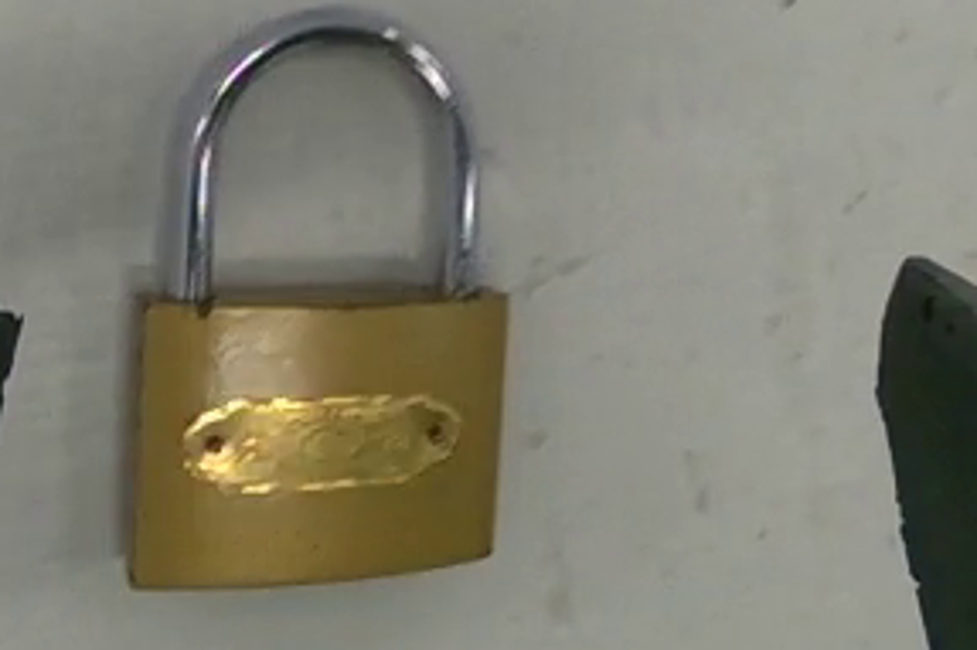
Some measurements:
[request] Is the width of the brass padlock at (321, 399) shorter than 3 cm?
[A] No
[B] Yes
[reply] A
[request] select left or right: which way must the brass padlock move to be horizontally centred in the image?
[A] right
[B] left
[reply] A
